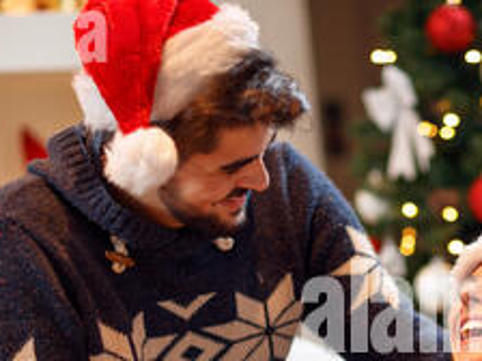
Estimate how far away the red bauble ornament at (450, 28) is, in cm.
297.1
